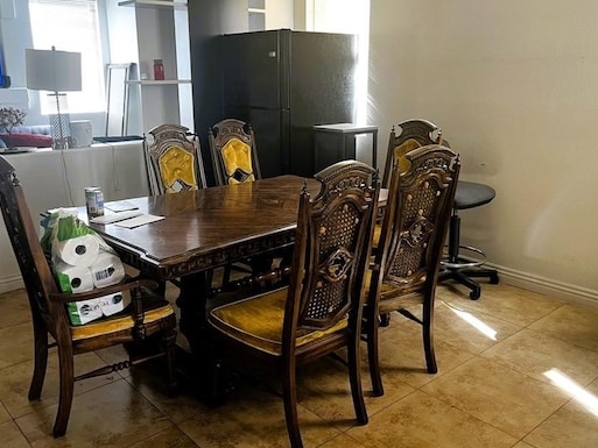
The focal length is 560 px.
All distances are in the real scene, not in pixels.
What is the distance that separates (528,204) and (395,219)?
1.73 m

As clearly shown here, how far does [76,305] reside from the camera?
6.90ft

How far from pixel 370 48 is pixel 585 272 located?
2.28m

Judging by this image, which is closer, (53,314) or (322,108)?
(53,314)

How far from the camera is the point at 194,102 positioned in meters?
4.51

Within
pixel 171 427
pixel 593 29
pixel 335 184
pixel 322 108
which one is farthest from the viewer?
pixel 322 108

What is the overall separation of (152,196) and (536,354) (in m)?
2.21

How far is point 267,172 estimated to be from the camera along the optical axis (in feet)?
14.2

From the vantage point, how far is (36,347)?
7.84 feet

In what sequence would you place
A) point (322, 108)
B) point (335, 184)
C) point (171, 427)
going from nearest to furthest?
point (335, 184) < point (171, 427) < point (322, 108)

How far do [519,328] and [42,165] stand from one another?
125 inches

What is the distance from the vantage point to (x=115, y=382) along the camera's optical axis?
260 centimetres

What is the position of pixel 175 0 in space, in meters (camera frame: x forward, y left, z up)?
(4.67, 1.06, 1.91)

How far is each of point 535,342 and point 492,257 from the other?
1.01m

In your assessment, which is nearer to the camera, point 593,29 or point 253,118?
point 593,29

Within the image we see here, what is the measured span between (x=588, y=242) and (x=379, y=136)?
1.76 meters

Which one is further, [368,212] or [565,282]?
[565,282]

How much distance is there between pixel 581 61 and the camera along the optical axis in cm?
326

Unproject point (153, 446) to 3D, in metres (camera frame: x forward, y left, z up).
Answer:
(2.14, 0.56, -0.85)

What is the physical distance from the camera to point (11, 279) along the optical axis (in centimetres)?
369

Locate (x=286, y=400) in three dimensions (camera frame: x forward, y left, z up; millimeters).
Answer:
(2044, 47, -645)

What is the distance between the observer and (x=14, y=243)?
86.1 inches

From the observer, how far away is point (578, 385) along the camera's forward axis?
8.48 ft
